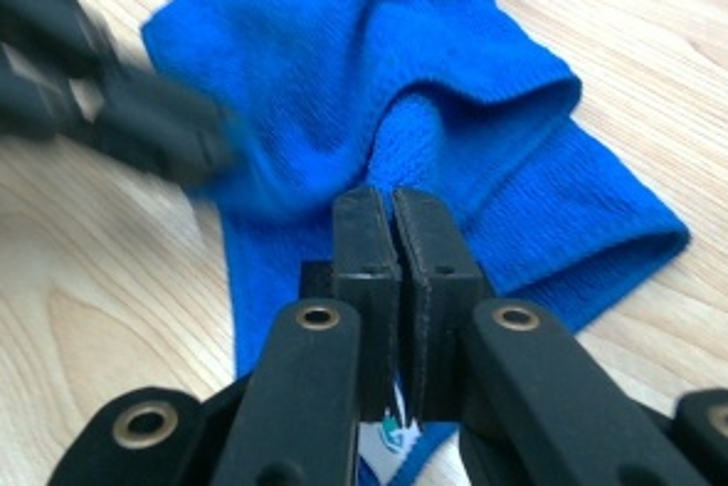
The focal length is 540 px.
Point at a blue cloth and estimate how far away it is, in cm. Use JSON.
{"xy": [393, 90], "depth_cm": 15.1}
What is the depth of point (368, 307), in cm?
7.5
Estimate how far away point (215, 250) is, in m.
0.171
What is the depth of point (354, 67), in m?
0.164
